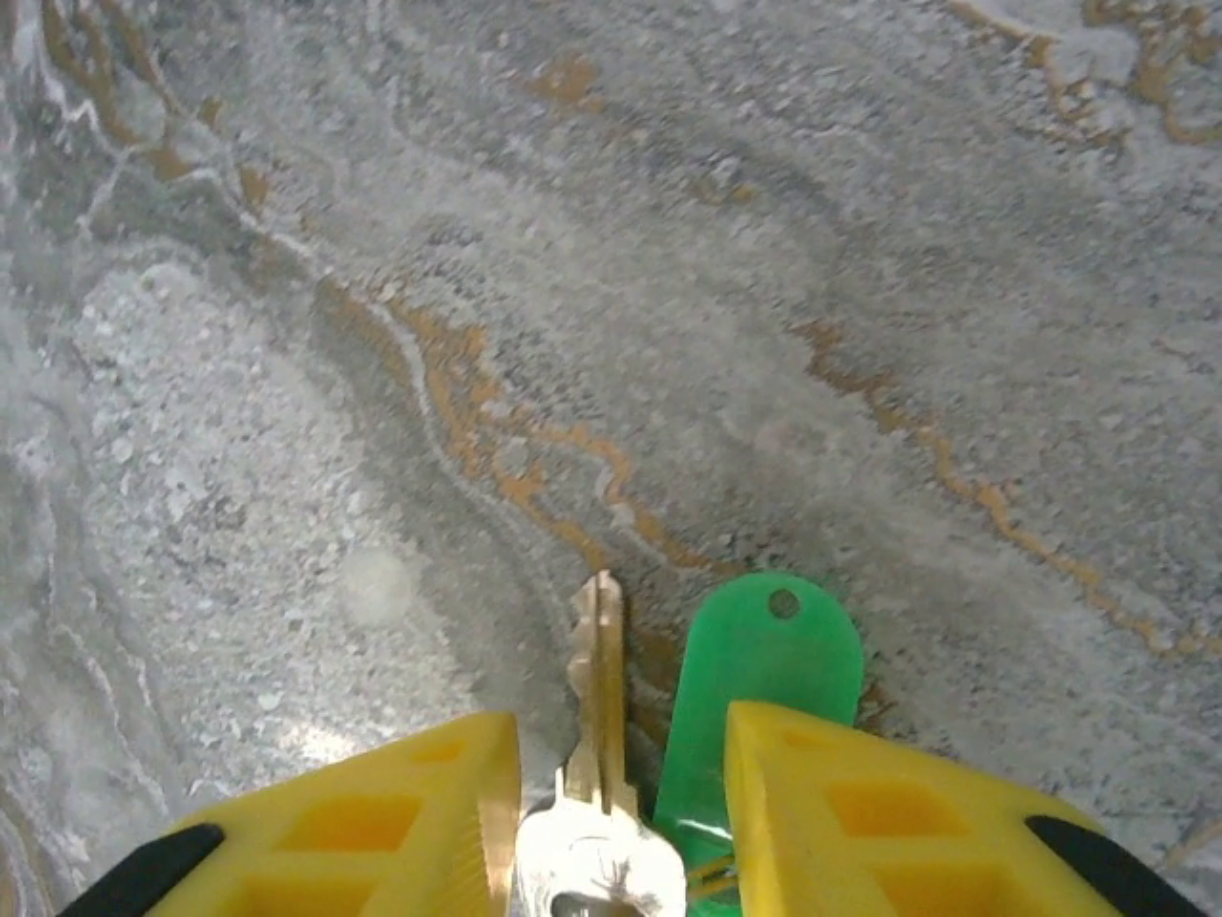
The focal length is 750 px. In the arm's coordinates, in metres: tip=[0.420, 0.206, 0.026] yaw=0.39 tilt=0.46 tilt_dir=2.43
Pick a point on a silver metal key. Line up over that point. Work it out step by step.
Silver metal key: at (587, 849)
Going straight down, the gripper lands at: (631, 724)
Offset right in the image: about -0.005 m
Offset up in the image: about -0.015 m
Image right, in the arm's axes = (cos(yaw), sin(yaw)) = (cos(0.39), sin(0.39)) = (0.925, 0.380)
Image up, in the arm's axes = (-sin(yaw), cos(yaw)) = (-0.380, 0.925)
Move = offset right * image right + offset up * image up = -0.005 * (0.925, 0.380) + (-0.015) * (-0.380, 0.925) = (0.001, -0.016) m
New position = tip + move = (0.420, 0.206) + (0.001, -0.016) = (0.421, 0.190) m
Length of the move = sqrt(0.001^2 + (-0.016)^2) = 0.016 m
Lined up before the move (within 0.02 m)? 0.016 < 0.02, so yes
